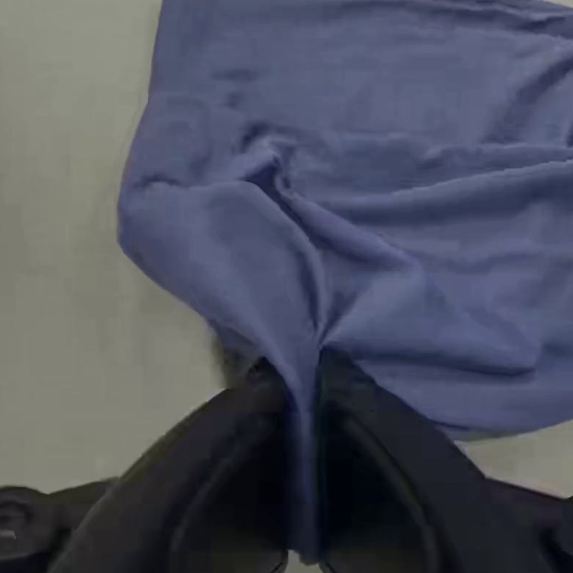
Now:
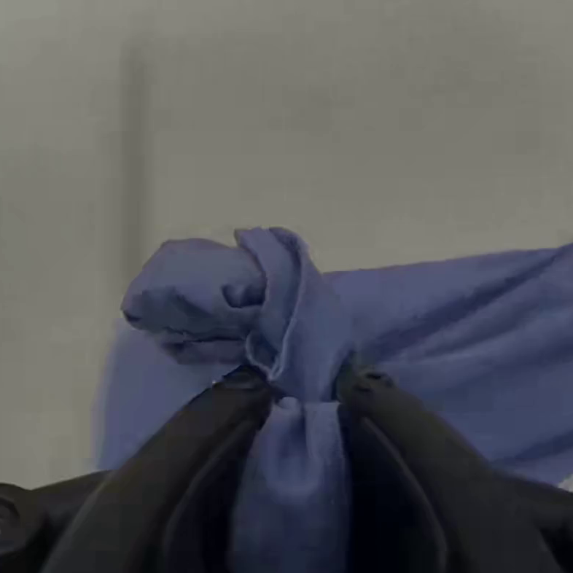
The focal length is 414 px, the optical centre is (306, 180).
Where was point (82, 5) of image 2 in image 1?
out of view
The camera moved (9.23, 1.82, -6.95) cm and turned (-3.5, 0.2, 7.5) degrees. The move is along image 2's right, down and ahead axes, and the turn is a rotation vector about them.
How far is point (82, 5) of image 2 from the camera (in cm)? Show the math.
Same point in image 1: out of view, so can't triangulate
Estimated depth ≈ 37.8 cm
